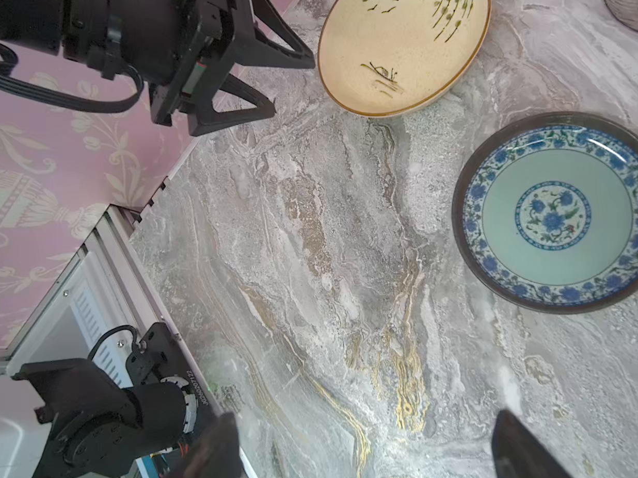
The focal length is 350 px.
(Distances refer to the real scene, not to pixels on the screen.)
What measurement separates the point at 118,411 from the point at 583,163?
428 mm

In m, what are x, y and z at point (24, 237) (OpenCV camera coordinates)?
(-0.392, -0.002, 0.525)

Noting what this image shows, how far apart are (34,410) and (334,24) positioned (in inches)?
16.43

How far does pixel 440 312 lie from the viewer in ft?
0.961

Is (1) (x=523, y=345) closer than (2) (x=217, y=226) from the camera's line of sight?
Yes

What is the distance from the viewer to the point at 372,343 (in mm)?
318

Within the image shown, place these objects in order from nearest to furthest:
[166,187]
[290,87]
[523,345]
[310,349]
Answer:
[523,345] → [310,349] → [290,87] → [166,187]

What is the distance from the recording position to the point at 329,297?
35.0 cm

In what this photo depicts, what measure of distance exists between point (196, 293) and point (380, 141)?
27.3 cm

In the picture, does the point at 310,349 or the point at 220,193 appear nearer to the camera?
the point at 310,349

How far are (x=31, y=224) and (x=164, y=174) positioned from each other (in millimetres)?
174

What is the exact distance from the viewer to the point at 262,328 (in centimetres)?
38.3

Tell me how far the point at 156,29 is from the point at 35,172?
36.7 centimetres

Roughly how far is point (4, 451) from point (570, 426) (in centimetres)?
38.8

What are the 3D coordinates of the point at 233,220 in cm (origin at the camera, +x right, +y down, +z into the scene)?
(-9.9, -2.1, 43.5)

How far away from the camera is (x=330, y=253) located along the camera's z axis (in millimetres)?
360

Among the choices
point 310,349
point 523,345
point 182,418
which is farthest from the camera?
point 182,418

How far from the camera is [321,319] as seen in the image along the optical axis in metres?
0.350

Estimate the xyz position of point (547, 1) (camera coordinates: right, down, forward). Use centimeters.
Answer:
(21.3, -20.7, 29.6)

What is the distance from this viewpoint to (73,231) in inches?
22.11

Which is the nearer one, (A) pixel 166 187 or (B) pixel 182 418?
(B) pixel 182 418

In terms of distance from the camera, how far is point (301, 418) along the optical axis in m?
0.340

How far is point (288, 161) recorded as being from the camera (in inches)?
16.23
